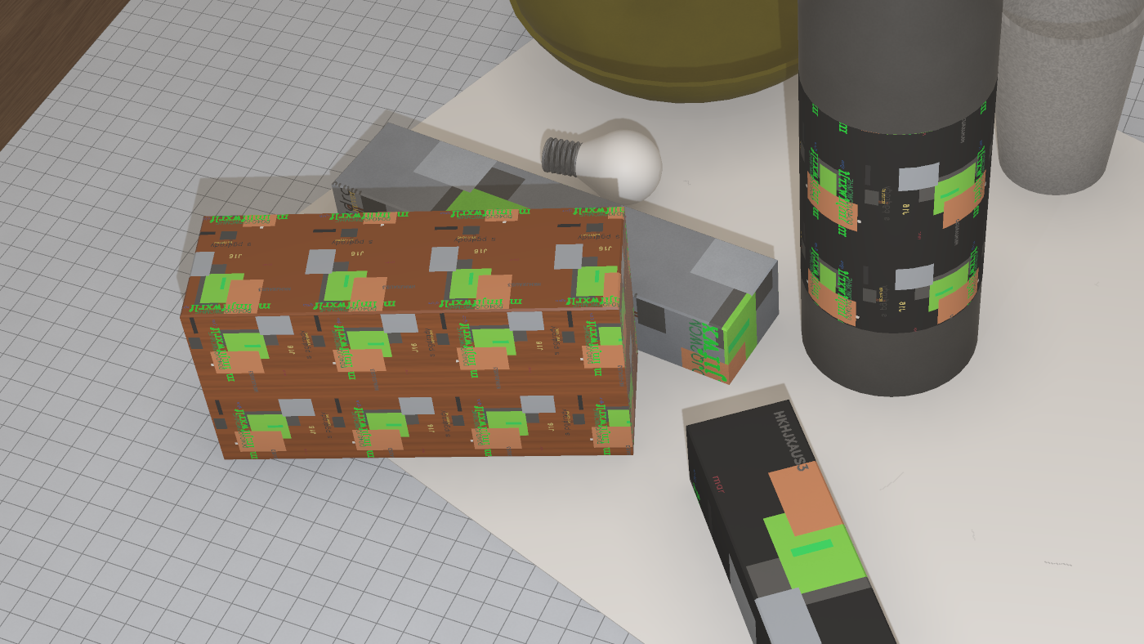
1. How far from the camera would you say the bulb at [609, 164] is (inches)?
~39.4 inches
2. What's the length of the vector from the box at [416, 333] to the bulb at [609, 164] (inches)?
~6.6 inches
3. What's the depth of the box at [416, 333] in this frame (inches)?
~34.4 inches
4. In this picture, how far from the camera is the spot at pixel [7, 574] (inches)?
~35.8 inches
